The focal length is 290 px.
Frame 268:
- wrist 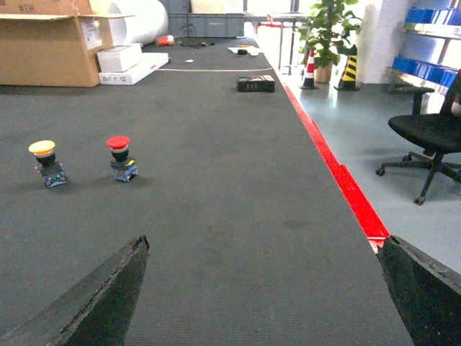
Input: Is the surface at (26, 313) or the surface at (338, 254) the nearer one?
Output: the surface at (26, 313)
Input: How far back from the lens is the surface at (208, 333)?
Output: ~30.1 cm
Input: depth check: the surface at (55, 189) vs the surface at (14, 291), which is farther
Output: the surface at (55, 189)
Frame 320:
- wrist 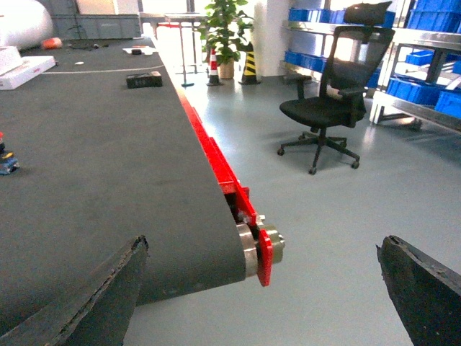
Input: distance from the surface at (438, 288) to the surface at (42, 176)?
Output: ~66.0 cm
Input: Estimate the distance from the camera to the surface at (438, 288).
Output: ~7.5 cm
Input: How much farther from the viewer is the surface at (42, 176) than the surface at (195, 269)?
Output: ~16.4 cm
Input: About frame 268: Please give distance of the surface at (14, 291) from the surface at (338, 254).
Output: ~40.5 cm
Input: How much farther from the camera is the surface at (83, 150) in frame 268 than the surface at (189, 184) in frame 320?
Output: 10.8 cm
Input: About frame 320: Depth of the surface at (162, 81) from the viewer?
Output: ~118.6 cm
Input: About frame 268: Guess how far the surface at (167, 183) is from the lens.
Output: ~54.3 cm
